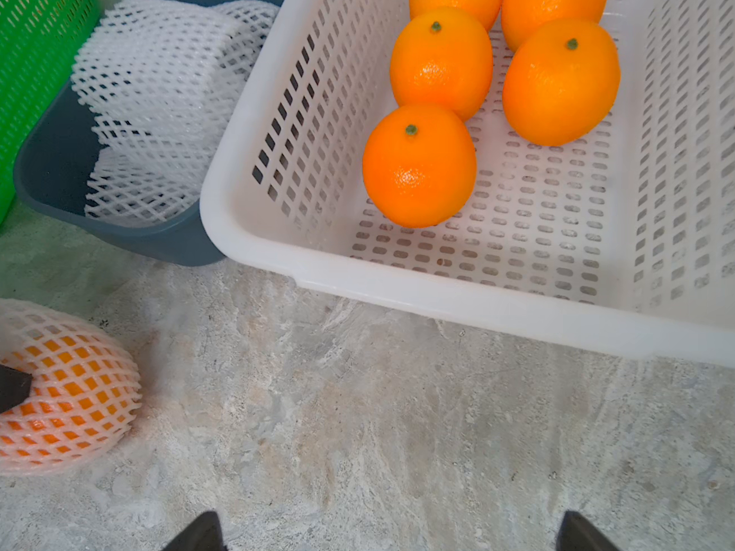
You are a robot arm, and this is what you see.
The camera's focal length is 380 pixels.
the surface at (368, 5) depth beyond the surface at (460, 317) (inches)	6.0
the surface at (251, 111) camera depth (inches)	8.4
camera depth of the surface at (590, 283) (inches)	9.7
